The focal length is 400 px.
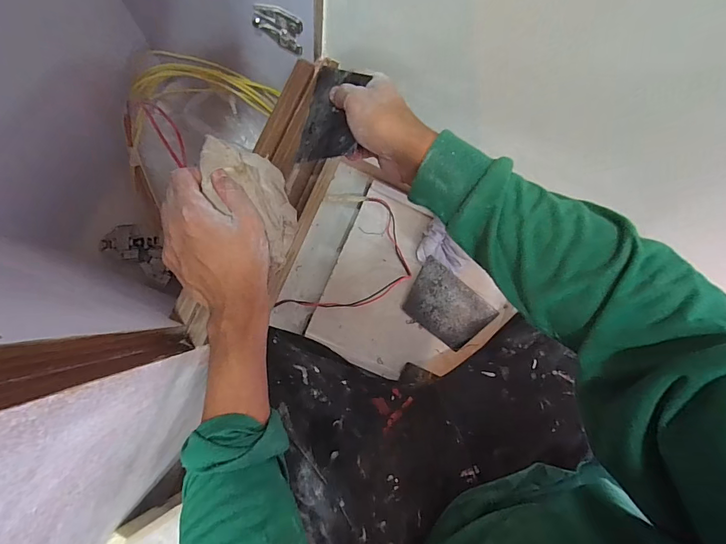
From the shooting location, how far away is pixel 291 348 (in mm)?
510

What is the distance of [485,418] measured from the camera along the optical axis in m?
0.507

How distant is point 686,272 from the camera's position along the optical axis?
0.263 metres

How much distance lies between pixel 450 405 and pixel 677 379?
304 millimetres

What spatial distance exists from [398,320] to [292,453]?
0.275 metres

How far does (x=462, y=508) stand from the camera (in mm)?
450

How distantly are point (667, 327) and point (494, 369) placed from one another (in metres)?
0.314

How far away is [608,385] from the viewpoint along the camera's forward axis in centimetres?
28.7

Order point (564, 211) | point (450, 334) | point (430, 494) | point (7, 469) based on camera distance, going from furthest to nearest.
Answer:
point (450, 334)
point (430, 494)
point (564, 211)
point (7, 469)

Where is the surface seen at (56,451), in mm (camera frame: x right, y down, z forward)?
(-163, 96, 212)

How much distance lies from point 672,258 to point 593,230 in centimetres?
5.1

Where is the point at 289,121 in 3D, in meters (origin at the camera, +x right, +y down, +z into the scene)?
(-0.081, -0.166, 0.438)

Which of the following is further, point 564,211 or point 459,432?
point 459,432

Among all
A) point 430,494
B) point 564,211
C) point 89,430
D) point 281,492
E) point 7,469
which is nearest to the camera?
point 7,469

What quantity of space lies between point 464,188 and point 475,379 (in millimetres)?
319

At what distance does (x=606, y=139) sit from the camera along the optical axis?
453 mm

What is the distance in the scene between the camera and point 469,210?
321 mm

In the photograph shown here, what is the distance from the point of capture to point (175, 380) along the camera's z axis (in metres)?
0.387

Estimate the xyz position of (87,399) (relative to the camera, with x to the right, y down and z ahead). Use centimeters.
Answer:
(-15.1, 7.0, 21.7)

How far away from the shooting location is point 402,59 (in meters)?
0.423

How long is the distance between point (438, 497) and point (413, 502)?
0.030 m

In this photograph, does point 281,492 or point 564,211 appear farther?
point 281,492

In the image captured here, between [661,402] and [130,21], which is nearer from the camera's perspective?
[661,402]
